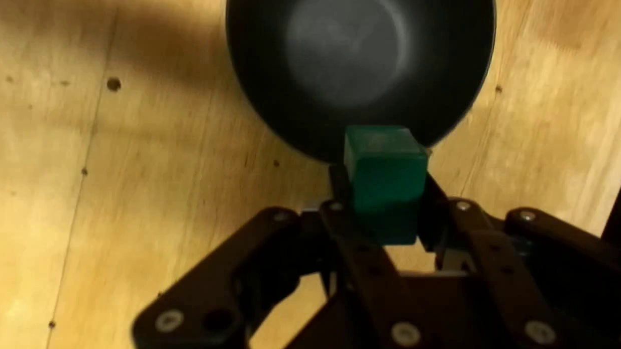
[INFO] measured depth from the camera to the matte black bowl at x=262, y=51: 10.6 inches
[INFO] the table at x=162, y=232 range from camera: 11.6 inches
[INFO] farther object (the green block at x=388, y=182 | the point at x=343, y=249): The green block at x=388, y=182
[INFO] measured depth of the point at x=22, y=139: 10.7 inches
